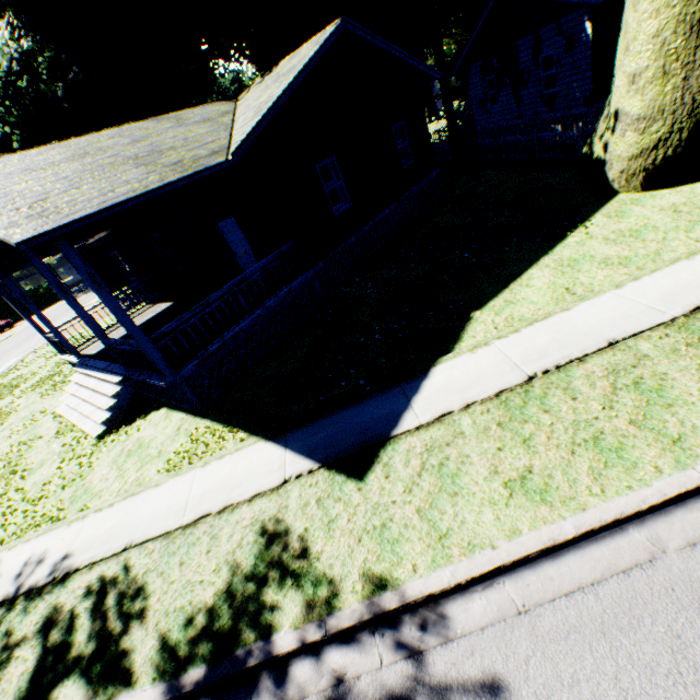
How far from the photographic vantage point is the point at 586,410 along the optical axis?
439 centimetres

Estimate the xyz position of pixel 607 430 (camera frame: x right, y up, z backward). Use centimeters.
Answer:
(301, -94, -409)

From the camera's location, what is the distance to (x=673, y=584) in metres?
2.92

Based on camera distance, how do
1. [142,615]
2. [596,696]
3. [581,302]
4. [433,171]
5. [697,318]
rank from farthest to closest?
1. [433,171]
2. [581,302]
3. [697,318]
4. [142,615]
5. [596,696]

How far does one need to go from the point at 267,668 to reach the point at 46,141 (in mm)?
32121

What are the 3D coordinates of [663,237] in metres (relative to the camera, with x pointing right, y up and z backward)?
(6.26, 2.24, -7.00)

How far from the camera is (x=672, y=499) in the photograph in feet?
11.0

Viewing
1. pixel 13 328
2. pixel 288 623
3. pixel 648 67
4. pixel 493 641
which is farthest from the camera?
pixel 13 328

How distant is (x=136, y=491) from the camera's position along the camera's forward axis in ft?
21.4

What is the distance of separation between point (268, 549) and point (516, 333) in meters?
5.17

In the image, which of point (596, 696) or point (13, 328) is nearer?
point (596, 696)

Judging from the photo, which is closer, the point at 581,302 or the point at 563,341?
the point at 563,341

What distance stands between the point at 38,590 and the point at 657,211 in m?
13.8

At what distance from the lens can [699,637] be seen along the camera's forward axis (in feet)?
8.64

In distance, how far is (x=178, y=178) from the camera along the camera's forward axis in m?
7.00

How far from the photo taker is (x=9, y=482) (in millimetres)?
8930

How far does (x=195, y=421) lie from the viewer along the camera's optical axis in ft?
26.3

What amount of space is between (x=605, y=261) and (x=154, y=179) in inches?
363

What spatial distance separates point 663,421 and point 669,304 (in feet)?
8.08

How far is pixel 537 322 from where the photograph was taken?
6.17 m

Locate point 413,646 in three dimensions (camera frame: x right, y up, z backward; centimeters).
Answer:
(59, -274, -323)

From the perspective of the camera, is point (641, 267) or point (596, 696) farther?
point (641, 267)

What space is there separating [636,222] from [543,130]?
28.2 feet
